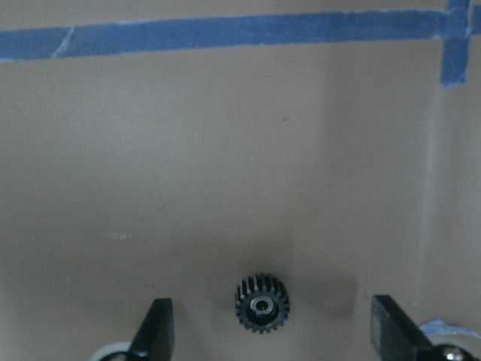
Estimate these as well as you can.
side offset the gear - left by 0.4 cm
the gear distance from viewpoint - 14.5 cm
